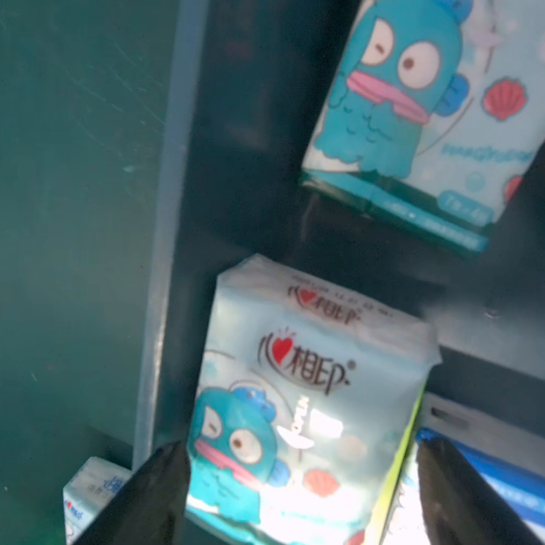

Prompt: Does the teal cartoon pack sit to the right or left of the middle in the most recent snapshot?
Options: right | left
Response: right

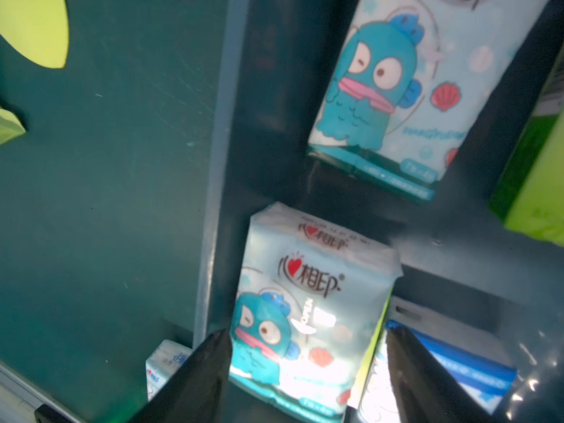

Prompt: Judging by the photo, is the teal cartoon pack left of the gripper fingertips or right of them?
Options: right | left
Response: right

